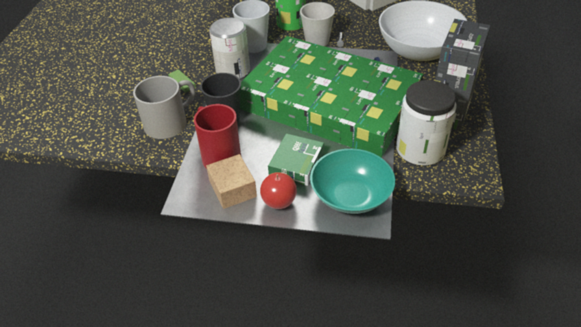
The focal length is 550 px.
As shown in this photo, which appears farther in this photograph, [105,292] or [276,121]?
[105,292]

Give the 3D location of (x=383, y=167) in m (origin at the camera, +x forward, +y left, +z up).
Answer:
(0.923, -0.157, -0.006)

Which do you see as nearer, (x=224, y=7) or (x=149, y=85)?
(x=149, y=85)

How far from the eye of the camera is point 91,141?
3.422 feet

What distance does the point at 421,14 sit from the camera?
4.090 ft

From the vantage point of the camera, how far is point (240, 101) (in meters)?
1.076

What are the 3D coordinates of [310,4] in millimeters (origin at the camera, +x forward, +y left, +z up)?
(1226, -44, 356)

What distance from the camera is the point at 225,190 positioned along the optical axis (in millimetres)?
887

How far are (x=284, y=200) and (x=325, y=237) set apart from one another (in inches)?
42.41

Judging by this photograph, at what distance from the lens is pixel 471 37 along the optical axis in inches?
37.22

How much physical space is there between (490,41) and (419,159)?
2047 millimetres

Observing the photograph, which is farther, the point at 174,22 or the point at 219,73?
the point at 174,22

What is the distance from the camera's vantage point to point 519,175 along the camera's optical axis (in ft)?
6.904

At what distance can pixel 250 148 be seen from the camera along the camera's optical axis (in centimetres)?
101.2

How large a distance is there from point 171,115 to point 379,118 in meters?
0.382

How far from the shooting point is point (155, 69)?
1203mm

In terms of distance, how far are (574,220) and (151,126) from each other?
159.5 centimetres
